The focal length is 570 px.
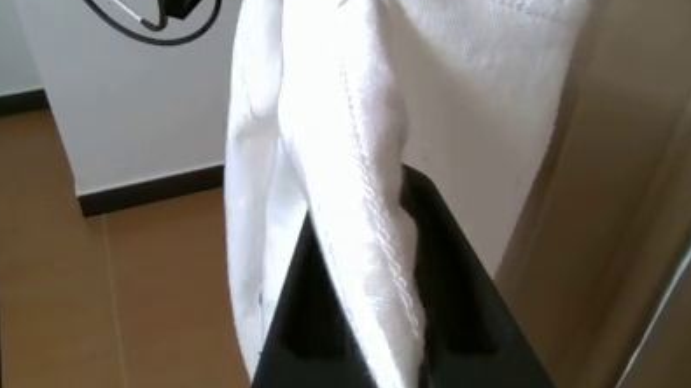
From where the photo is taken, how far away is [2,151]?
2.194m

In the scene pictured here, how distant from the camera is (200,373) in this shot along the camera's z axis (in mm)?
1440

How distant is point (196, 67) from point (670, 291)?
1.482m

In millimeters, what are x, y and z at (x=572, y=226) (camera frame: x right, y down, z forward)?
(362, 52, 900)

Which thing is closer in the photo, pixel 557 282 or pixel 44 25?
pixel 557 282

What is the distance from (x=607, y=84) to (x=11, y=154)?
2191mm

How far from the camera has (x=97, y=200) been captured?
74.32 inches

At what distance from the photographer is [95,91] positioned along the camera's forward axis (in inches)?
66.55

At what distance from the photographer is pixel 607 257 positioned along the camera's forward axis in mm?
862

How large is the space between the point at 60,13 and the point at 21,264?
0.777 metres

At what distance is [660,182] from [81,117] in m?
1.590

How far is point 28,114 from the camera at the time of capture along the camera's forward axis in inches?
94.33

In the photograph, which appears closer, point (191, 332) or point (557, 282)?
point (557, 282)

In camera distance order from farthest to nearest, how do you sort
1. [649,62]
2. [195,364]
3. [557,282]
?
[195,364] > [557,282] > [649,62]

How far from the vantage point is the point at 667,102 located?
28.02 inches

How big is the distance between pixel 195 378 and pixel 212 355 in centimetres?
7.9

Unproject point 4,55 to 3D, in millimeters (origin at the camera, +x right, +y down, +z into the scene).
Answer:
(-1284, -523, 2072)

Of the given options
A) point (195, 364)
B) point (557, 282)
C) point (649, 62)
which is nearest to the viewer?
point (649, 62)

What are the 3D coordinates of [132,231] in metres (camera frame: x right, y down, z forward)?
(-0.716, 0.128, 1.864)

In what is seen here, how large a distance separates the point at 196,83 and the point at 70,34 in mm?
392

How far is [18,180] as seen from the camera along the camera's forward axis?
2045 millimetres

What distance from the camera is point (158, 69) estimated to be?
1.725 m

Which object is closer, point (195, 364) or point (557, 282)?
point (557, 282)
